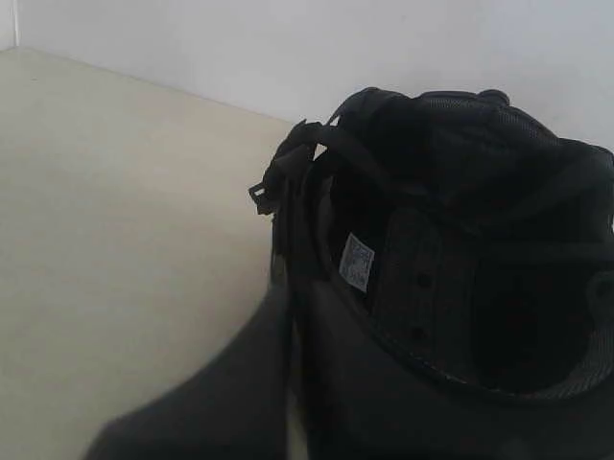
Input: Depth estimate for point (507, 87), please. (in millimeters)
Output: 626
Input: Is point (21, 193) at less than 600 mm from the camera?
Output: yes
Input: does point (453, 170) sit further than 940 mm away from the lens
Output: no
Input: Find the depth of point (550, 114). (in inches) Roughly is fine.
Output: 25
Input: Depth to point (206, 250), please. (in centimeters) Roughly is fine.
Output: 42
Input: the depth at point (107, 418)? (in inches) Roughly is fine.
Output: 11
